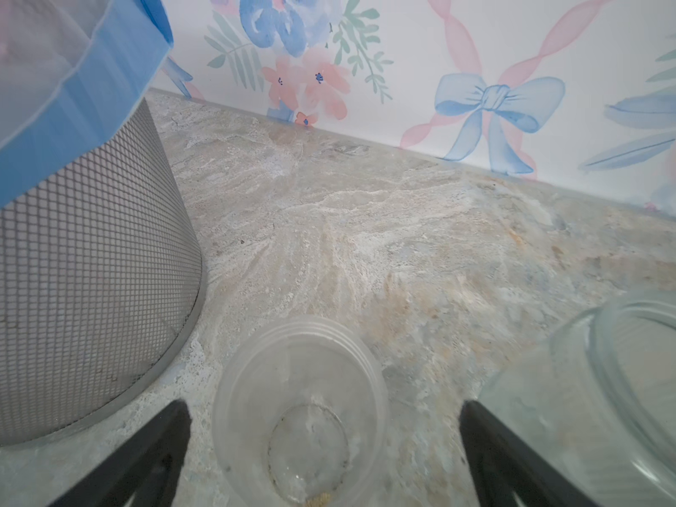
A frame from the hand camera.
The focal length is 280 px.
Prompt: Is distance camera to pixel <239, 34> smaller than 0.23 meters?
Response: nope

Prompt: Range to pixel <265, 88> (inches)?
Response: ~18.4 inches

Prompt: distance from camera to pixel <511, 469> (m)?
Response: ~0.071 meters

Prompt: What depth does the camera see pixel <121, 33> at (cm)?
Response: ~11.9 centimeters

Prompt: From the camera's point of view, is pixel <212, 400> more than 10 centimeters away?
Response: yep

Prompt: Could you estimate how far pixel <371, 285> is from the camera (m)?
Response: ~0.284 meters

